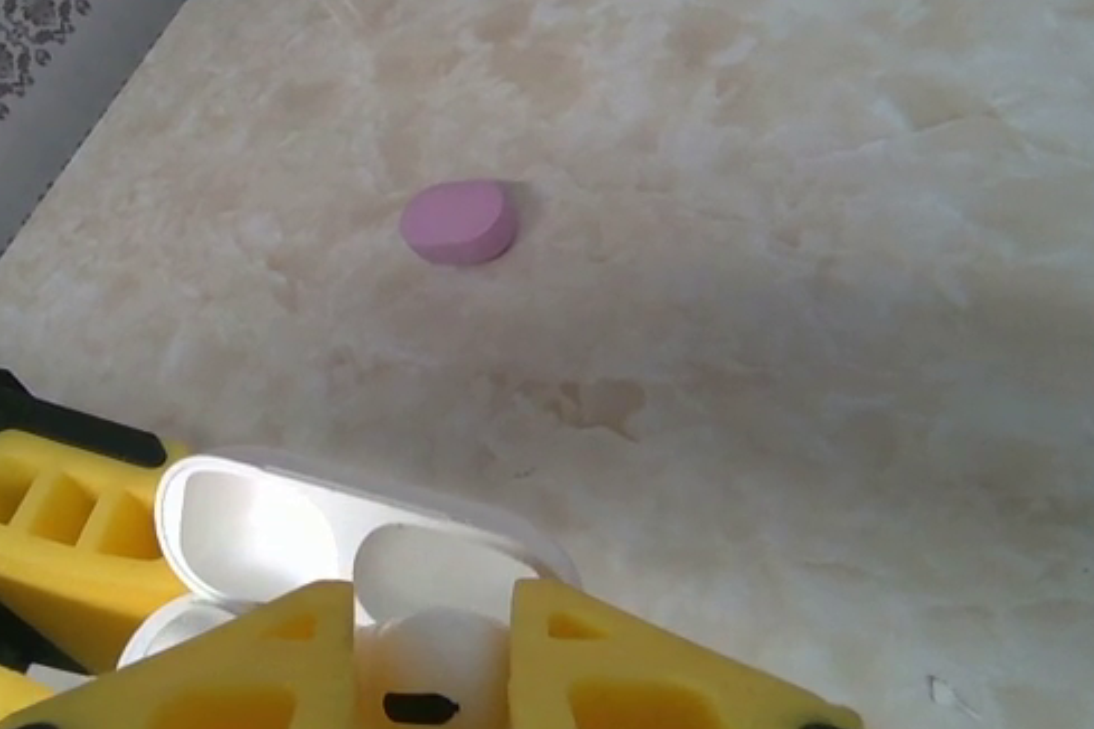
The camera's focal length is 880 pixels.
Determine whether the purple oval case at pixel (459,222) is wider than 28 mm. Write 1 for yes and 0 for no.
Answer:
1
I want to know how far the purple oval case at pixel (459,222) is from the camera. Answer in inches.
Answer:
17.5 in.
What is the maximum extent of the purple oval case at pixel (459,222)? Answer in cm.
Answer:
6.3 cm.
